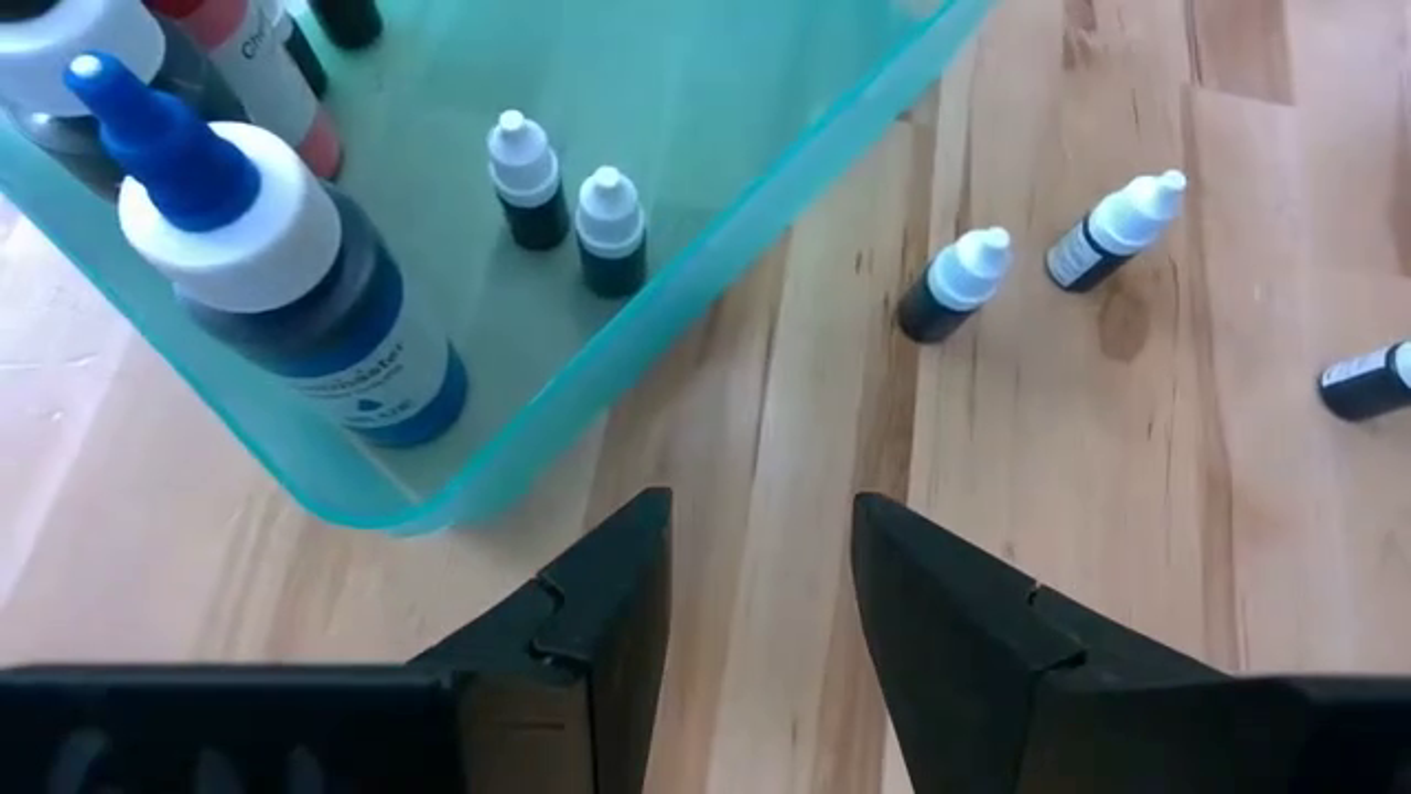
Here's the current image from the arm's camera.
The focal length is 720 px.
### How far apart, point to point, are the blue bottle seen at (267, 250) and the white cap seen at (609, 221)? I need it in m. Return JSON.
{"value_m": 0.086}

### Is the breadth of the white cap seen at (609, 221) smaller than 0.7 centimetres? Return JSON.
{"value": false}

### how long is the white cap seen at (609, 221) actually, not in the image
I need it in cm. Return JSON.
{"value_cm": 2.4}

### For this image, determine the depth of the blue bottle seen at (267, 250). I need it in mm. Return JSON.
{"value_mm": 115}

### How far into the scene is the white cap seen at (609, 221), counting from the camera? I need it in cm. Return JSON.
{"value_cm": 18.4}

